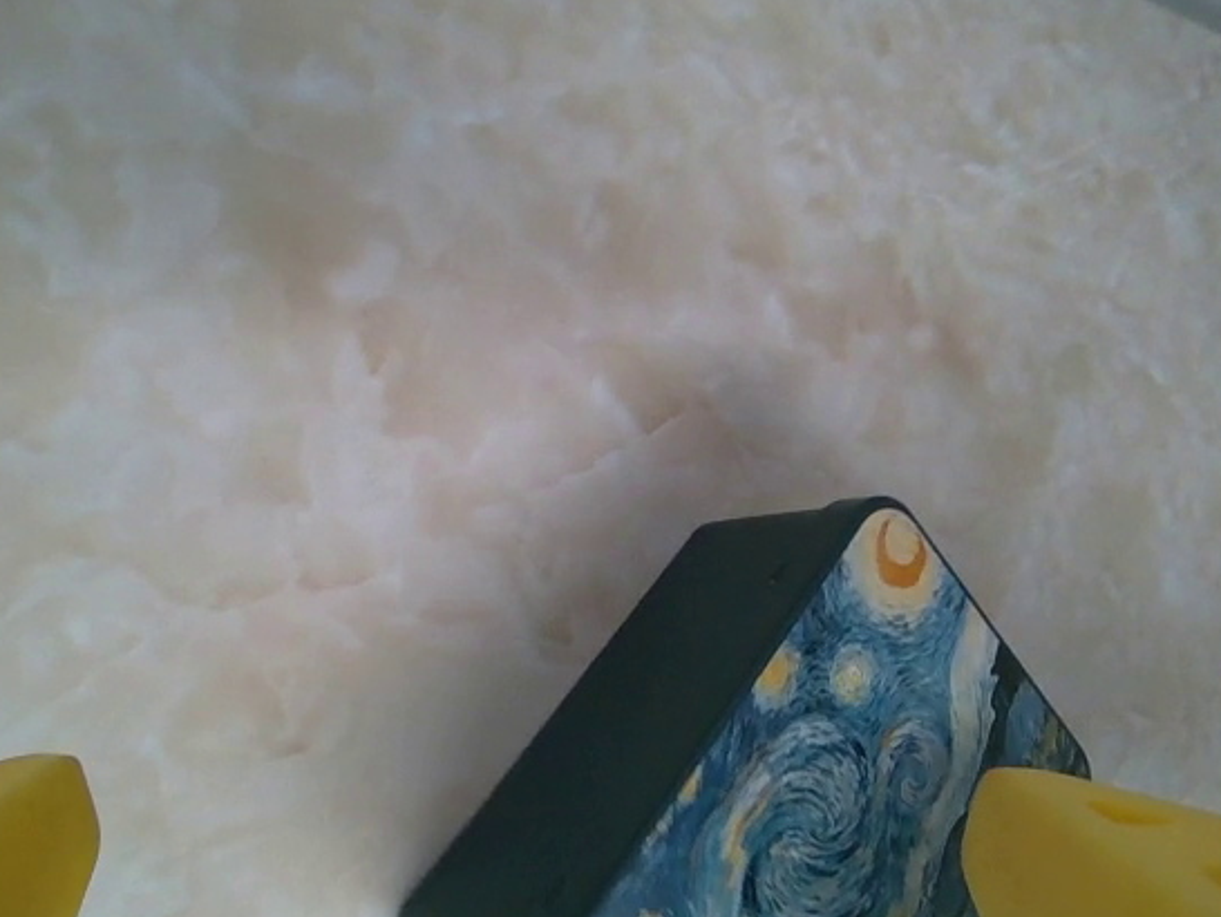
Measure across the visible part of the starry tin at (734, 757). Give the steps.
True size ~ 16.9 cm
Opposite edges: (519, 757), (1083, 757)
Size in the image = 1083 - 519 = 564 px
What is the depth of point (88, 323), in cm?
22.3
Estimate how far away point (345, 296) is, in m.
0.255
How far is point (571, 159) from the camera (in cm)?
29.5
